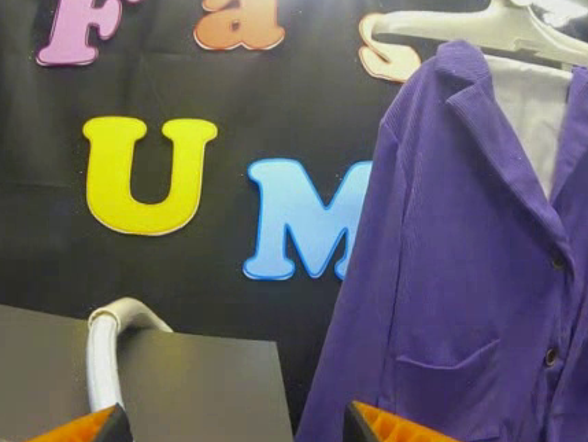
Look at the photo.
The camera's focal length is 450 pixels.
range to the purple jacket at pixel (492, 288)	45 centimeters
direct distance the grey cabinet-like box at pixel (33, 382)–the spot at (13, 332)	13 centimeters
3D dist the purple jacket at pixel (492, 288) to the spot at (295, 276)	62 centimeters
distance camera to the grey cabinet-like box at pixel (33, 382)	33 centimeters
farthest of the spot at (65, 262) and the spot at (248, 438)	The spot at (65, 262)
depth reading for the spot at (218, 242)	102 centimeters
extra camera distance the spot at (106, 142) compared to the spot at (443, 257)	54 centimeters
